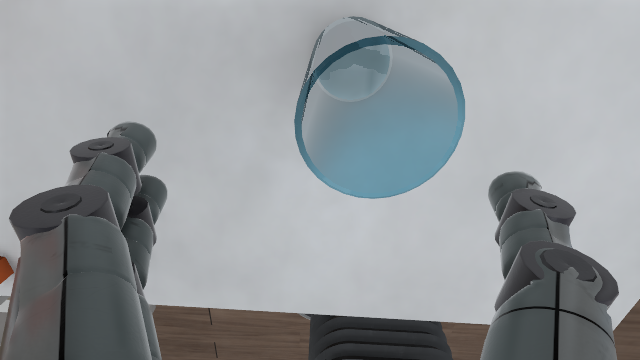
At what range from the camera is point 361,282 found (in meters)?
0.347

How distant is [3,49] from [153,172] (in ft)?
0.439

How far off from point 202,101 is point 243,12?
0.074 metres

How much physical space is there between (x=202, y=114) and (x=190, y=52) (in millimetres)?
47

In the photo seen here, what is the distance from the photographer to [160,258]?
1.100 ft

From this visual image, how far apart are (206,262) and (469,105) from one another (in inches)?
11.58

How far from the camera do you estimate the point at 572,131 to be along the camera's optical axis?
25.7 centimetres

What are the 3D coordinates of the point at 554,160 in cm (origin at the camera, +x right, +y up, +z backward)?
(20.1, 1.7, -27.0)

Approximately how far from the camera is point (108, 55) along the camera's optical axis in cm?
23.5

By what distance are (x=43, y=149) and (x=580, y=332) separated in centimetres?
36.5

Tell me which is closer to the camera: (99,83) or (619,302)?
(99,83)

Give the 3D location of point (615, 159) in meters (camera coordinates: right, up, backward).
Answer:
(0.252, 0.017, -0.268)

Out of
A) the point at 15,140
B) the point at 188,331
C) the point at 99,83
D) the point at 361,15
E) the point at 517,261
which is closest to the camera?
the point at 517,261

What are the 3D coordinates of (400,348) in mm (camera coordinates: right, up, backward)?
(160, -336, -628)

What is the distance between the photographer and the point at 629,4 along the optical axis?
0.212m

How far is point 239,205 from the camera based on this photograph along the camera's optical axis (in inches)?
11.80

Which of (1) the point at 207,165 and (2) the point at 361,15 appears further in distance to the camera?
(1) the point at 207,165

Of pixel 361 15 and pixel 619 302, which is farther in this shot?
pixel 619 302

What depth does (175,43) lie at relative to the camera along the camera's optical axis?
23.0 cm

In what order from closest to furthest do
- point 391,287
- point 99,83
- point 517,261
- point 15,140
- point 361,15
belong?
1. point 517,261
2. point 361,15
3. point 99,83
4. point 15,140
5. point 391,287

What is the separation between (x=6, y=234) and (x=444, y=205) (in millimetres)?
440

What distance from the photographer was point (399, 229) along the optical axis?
12.20 inches

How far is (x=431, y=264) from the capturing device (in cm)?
33.2
